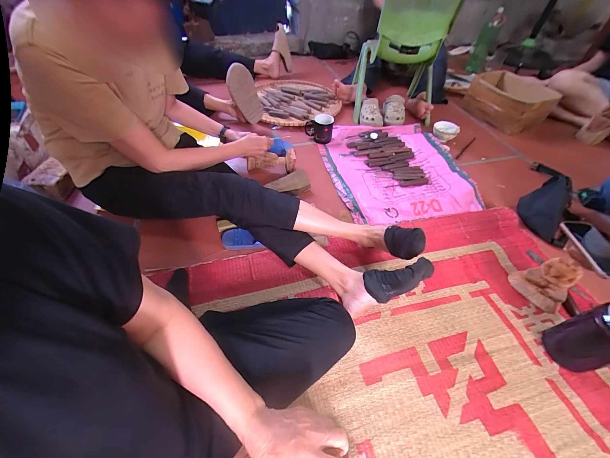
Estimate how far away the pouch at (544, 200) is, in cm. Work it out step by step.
Edge pixels: (561, 173), (536, 236)
True span ~ 21.7 cm
Span in pixels = sqrt((561 - 536)**2 + (236 - 173)**2) = 68 px
Focal length ~ 260 px
Depth = focal length * true span / span in pixels = 260 * 21.7 / 68 = 83.0 cm
